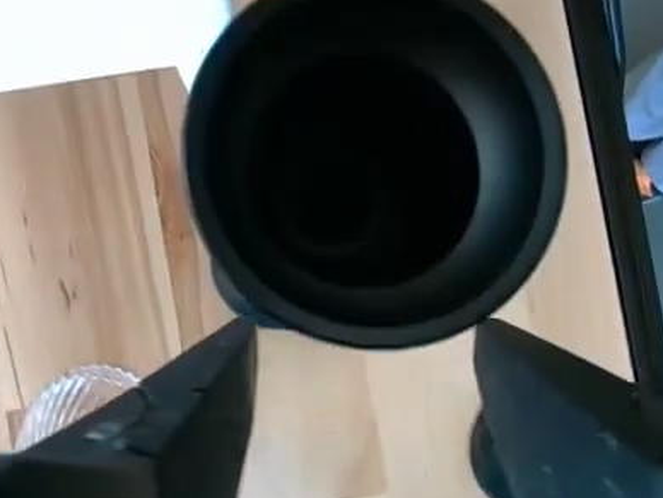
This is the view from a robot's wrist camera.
In the depth comparison of the surface at (77, 432) and the surface at (392, 432), the closer one is the surface at (77, 432).
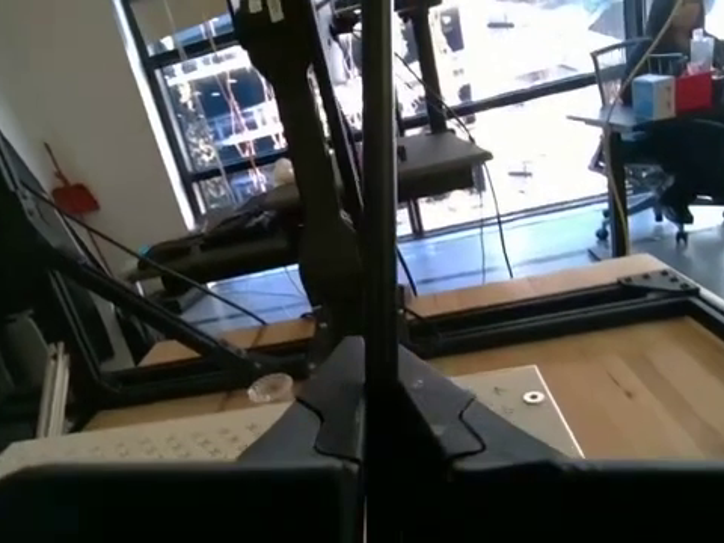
In the depth comparison of the surface at (195, 145) and the surface at (665, 162), the closer one is the surface at (665, 162).
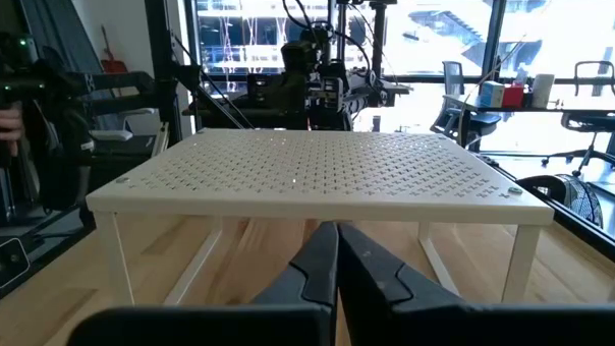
In the depth comparison of the surface at (191, 141) and the surface at (412, 279), the closer one is the surface at (412, 279).
